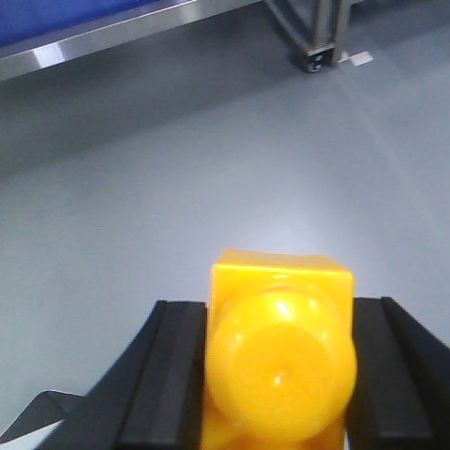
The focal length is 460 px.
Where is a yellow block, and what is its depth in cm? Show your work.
Position in the image: (280, 366)
Edges: (206, 349), (354, 356)
Apparent size = √((354 − 206)² + (356 − 349)²) = 148 px
Actual size ≈ 3.0 cm
Distance from the camera = focal length × actual size ÷ apparent size = 460 × 3.0 ÷ 148 = 9.3 cm
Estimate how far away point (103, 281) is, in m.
1.160
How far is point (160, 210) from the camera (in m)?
1.267
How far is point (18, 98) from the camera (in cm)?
145.5
